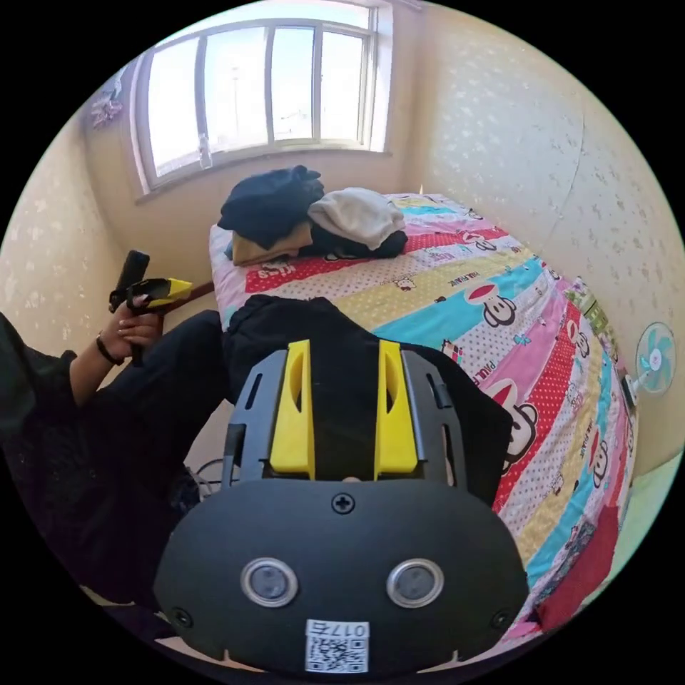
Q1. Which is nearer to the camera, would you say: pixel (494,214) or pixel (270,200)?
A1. Pixel (270,200)

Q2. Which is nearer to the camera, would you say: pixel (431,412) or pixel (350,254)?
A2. Pixel (431,412)

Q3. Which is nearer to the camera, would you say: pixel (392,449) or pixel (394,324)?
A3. Pixel (392,449)

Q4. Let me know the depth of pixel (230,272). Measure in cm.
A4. 47.8 cm

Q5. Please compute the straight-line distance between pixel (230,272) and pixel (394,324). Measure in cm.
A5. 44.4 cm

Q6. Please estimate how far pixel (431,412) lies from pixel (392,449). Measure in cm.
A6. 2.4 cm

